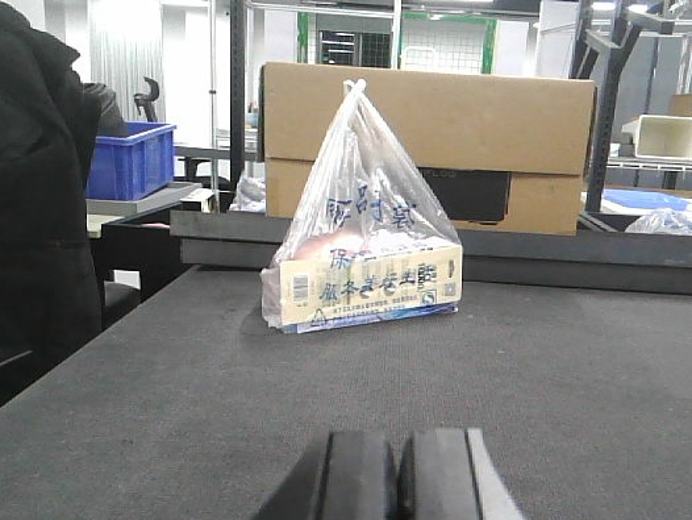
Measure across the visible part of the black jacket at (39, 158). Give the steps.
Physical size ~ 53.5 cm
Endpoints: (39, 31), (41, 368)
Size in the image = sqrt((41 - 39)**2 + (368 - 31)**2) = 337 px
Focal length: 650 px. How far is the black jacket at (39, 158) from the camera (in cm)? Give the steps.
Depth = focal length * physical size / size in the image = 650 * 53.5 / 337 = 103.2 cm
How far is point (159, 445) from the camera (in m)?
0.450
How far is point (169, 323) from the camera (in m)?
0.703
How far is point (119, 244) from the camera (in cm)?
123.3
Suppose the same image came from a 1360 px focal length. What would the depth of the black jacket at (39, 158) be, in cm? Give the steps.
Depth = focal length * physical size / size in the image = 1360 * 53.5 / 337 = 215.9 cm
